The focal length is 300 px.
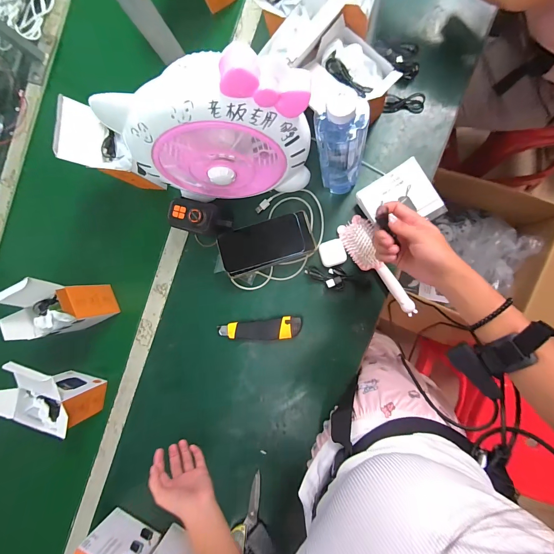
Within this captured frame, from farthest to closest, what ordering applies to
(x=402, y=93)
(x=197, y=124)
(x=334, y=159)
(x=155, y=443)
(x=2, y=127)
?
(x=2, y=127) > (x=155, y=443) > (x=402, y=93) > (x=334, y=159) > (x=197, y=124)

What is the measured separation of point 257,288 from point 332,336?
16.4 cm

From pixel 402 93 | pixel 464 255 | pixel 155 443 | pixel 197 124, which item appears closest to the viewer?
pixel 197 124

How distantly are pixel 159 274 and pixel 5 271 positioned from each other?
1.301 ft

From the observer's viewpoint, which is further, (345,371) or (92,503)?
(92,503)

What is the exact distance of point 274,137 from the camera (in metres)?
0.384

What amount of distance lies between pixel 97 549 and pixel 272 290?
0.546 m

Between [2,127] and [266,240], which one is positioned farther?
[2,127]

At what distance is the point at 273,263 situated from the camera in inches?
21.27

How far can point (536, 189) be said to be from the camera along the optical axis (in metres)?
1.139

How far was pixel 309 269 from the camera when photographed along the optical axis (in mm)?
537

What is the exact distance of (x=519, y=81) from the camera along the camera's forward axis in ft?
2.065

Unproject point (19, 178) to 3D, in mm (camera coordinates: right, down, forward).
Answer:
(-589, -225, 684)

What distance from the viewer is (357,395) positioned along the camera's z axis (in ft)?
1.437

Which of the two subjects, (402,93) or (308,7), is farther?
(402,93)

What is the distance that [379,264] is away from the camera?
51.3 centimetres

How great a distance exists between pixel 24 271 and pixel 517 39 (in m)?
1.178

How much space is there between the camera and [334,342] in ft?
1.791

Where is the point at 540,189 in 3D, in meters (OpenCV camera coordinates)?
(0.998, -0.333, 1.131)

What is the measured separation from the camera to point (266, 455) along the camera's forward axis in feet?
1.826

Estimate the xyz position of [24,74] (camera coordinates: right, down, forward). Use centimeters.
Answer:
(-56.6, -45.3, 67.0)

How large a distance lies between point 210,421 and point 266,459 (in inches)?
4.99

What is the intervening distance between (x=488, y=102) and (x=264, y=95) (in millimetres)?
651
